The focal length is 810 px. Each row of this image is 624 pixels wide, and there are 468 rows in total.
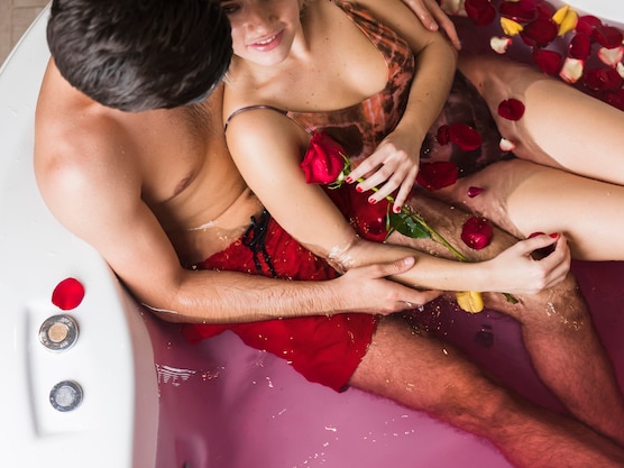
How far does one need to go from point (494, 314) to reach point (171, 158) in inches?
28.5

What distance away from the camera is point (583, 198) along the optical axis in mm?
1469

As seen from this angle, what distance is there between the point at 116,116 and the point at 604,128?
870mm

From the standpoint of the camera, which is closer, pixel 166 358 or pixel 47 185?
pixel 47 185

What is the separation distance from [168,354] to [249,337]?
16 centimetres

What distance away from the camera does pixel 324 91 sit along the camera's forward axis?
58.4 inches

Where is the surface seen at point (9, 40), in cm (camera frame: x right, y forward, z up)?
(-90, 239, 57)

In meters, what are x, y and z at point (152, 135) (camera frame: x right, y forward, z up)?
(-0.26, 1.29, 0.16)

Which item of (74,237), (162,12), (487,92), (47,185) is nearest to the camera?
(162,12)

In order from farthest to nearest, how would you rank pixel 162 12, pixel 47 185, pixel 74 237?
pixel 74 237, pixel 47 185, pixel 162 12

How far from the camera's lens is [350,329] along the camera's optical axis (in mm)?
1516

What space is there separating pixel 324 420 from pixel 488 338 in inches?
14.5

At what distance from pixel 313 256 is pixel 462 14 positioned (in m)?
0.71

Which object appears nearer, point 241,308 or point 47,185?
point 47,185

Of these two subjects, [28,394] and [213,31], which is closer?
[213,31]

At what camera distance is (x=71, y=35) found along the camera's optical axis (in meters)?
0.99

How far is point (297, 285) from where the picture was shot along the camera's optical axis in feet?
4.92

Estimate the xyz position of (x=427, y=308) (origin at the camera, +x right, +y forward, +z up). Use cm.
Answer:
(23, 162, -15)

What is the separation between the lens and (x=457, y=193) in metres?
1.64

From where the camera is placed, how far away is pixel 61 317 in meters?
1.34

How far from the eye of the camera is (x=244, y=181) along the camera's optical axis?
4.98ft

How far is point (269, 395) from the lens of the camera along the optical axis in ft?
5.23

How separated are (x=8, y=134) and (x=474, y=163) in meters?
0.91
